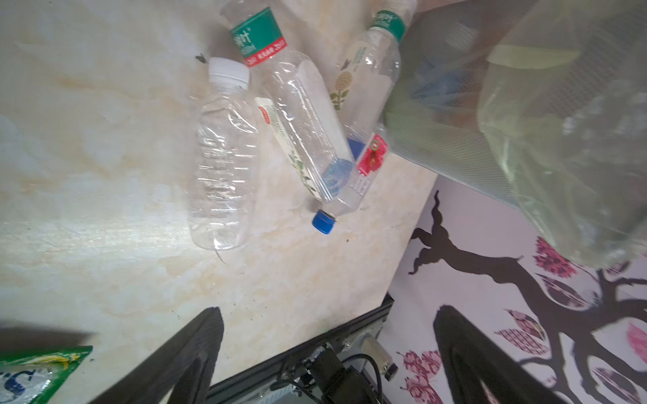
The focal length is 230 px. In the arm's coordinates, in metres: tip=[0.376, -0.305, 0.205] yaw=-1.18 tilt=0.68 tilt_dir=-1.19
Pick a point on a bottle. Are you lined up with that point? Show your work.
Bottle: pixel (223, 192)
Spot straight below the gripper: (202, 174)
Gap right in the image ≈ 0.016 m
Gap up in the image ≈ -0.025 m
Image right, in the arm's axes = (cos(yaw), sin(yaw)) = (cos(-1.18), sin(-1.18)) = (0.381, -0.925)
Image up, in the arm's axes = (-sin(yaw), cos(yaw)) = (0.925, 0.381)
Move = gap right × image right + gap up × image up = 0.016 × (0.381, -0.925) + (-0.025) × (0.925, 0.381) = (-0.017, -0.024) m
Goal = tip + move = (0.376, -0.305) + (-0.017, -0.024) = (0.359, -0.329) m
Distance to move = √((-0.017)² + (-0.024)²) = 0.029 m
Lined up (within 0.02 m)? 0.029 ≥ 0.02, so no
